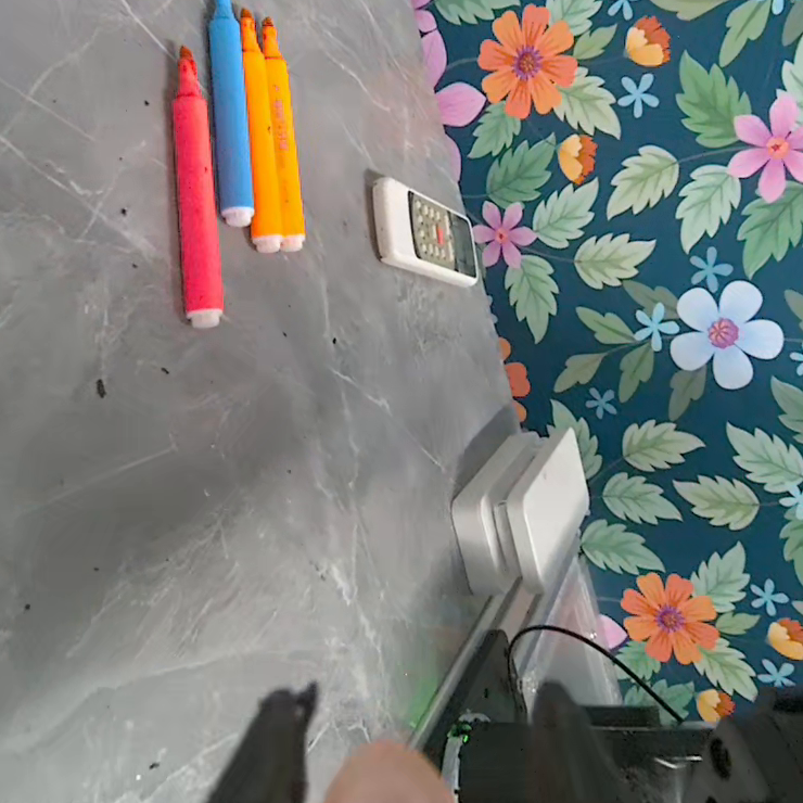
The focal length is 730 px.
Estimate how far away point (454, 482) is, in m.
0.511
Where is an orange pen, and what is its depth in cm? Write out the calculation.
Location: (272, 58)
Endpoints: (271, 20), (295, 250)
Apparent size = √((295 − 271)² + (250 − 20)²) = 231 px
Actual size ≈ 12.2 cm
Distance from the camera = focal length × actual size / apparent size = 730 × 12.2 / 231 = 38.6 cm
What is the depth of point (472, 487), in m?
0.517
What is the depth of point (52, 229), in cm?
26.7
